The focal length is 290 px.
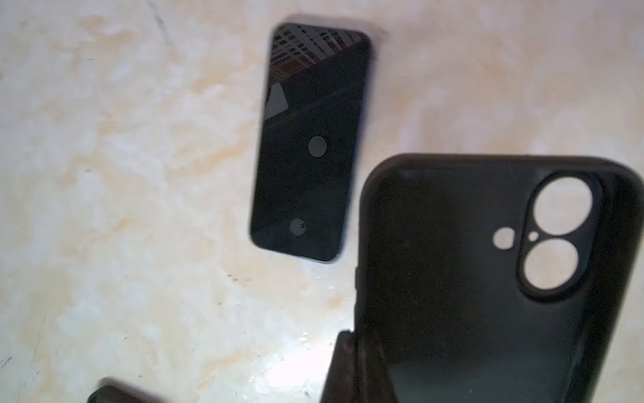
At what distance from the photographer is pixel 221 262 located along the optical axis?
9.26 inches

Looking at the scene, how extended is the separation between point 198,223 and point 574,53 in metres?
0.278

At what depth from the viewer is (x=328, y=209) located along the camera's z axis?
20.4 centimetres

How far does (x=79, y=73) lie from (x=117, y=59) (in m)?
0.036

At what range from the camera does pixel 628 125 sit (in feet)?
0.499

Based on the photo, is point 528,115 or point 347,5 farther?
point 347,5

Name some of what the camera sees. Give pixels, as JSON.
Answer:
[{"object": "black phone case", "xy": [497, 295]}]

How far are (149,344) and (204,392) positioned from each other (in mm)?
58

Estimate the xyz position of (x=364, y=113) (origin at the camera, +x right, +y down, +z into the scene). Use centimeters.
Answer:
(3.1, -5.7, 19.5)

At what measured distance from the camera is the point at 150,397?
266mm

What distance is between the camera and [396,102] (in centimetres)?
18.8

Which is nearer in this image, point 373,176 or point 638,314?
point 373,176

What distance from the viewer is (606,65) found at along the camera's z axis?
0.152 meters

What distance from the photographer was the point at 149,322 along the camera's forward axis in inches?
10.16

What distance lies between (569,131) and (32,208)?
16.27 inches

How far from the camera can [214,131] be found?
0.737 feet

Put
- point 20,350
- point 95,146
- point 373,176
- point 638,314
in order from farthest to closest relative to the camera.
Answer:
point 20,350
point 95,146
point 638,314
point 373,176

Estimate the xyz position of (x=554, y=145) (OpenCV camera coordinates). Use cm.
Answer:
(14.7, -3.3, 16.4)
